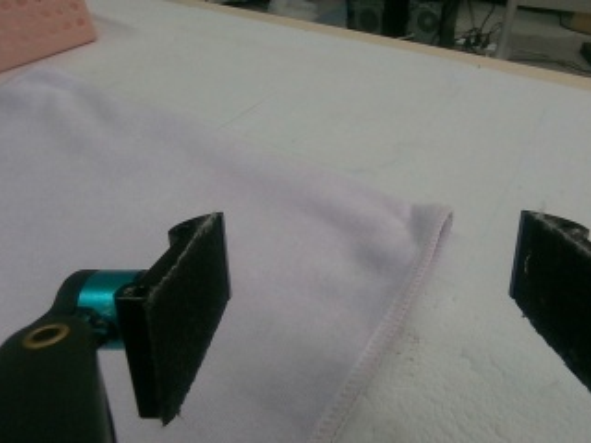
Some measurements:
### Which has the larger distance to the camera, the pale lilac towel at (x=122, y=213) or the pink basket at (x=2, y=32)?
the pink basket

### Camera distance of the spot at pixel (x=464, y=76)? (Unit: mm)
347 mm

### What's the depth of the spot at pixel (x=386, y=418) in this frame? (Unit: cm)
15.0 cm

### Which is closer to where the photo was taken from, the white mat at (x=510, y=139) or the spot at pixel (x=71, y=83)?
the white mat at (x=510, y=139)

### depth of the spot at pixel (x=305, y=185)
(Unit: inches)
10.1 in

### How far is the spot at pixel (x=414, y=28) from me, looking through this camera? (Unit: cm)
156.2 cm

